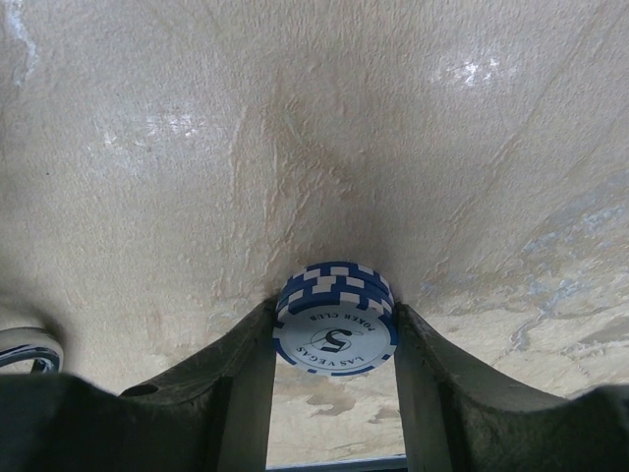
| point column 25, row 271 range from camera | 14.1cm |
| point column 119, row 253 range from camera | 13.6cm |
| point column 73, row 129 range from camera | 10.9cm |
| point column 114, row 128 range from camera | 10.9cm |
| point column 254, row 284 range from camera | 14.4cm |
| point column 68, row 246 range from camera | 13.4cm |
